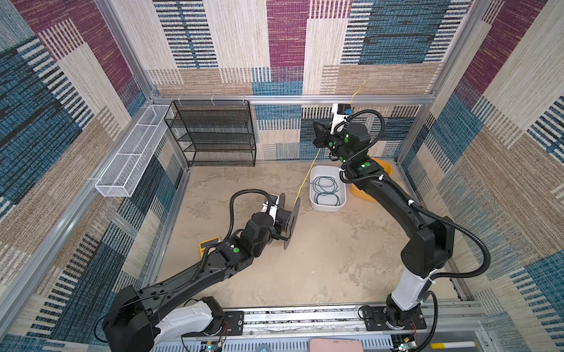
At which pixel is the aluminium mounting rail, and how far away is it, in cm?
(278, 329), 73.0 cm
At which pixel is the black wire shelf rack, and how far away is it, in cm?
(209, 133), 112.3 cm
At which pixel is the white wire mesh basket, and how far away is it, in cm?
(123, 175), 71.8 cm
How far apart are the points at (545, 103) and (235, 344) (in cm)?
109.7
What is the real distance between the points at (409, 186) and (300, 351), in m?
0.93
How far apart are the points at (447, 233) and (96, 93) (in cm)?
102.0
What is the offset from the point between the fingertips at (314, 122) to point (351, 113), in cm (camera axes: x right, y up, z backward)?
8.9, -0.6, 12.3
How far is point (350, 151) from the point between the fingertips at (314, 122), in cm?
20.5
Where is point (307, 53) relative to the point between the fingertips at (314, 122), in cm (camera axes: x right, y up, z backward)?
-1.7, 28.2, -7.3
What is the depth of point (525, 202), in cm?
61.9
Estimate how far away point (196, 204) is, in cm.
106.2
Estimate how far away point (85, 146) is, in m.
0.64
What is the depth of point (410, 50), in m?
0.85
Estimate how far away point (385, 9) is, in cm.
74.6
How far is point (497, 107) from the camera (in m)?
0.70
